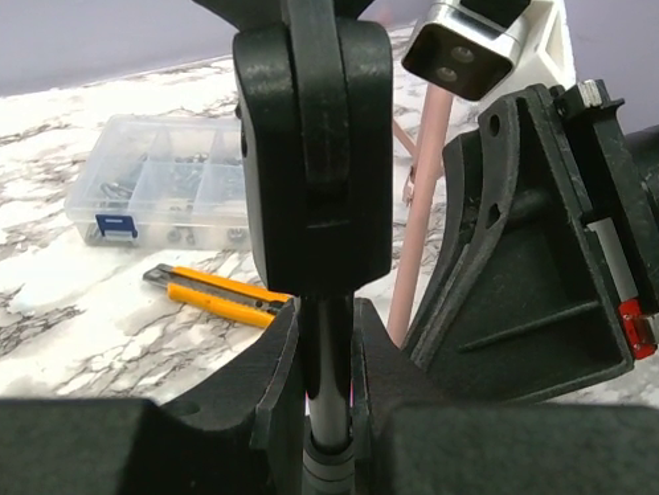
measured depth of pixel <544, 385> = 17 cm.
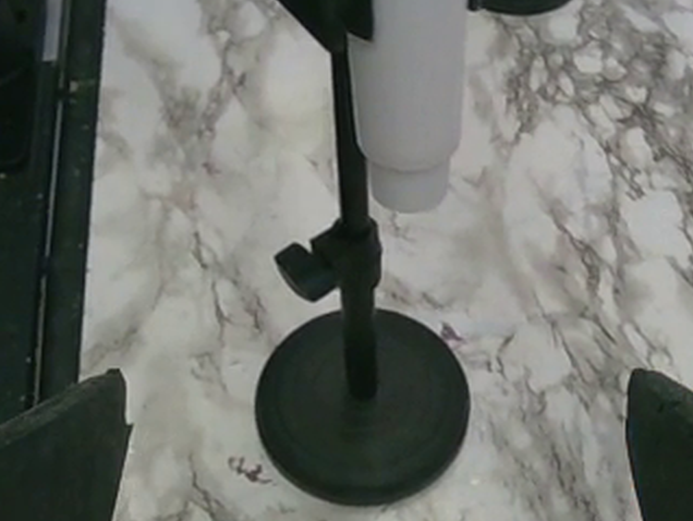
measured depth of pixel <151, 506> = 44 cm.
